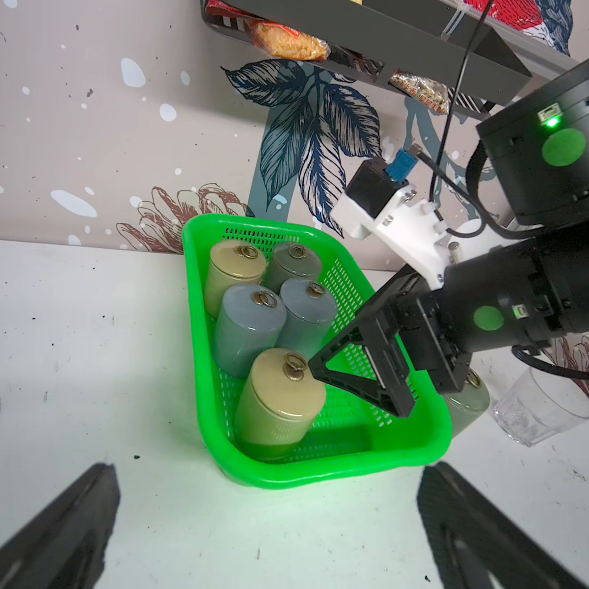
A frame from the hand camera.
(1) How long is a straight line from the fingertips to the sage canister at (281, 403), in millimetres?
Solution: 212
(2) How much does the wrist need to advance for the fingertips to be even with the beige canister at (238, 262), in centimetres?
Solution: 34.4
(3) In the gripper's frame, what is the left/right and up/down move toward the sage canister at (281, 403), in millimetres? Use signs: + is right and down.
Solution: [10, 136]
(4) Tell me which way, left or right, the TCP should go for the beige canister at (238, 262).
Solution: left
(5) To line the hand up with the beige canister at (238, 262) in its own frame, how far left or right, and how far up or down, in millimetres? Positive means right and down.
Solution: [-42, 82]
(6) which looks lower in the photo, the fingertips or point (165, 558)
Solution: point (165, 558)
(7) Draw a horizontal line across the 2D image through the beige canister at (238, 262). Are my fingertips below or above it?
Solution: below
